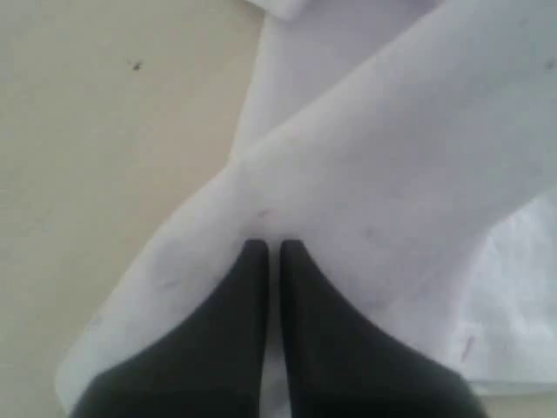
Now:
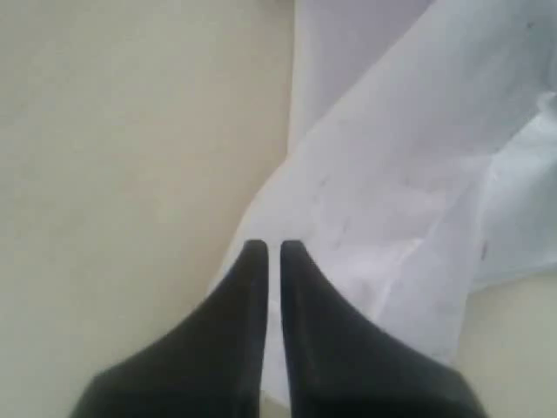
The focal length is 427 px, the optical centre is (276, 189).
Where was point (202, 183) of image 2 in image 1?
hidden
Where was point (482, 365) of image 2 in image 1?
out of view
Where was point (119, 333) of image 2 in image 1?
out of view
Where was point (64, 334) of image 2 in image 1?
out of view
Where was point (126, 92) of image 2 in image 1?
[167, 172]
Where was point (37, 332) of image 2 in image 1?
out of view
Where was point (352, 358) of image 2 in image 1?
on the gripper
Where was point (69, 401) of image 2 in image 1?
out of view
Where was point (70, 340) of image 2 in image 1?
out of view
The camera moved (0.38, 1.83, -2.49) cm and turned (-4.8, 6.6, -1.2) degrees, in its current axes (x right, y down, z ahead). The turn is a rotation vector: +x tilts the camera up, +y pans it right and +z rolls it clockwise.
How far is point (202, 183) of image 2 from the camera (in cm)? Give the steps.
Match in image 1: hidden, so can't triangulate
Depth ≈ 17.0 cm
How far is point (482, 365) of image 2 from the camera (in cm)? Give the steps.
Match in image 1: out of view, so can't triangulate
Depth ≈ 20.2 cm
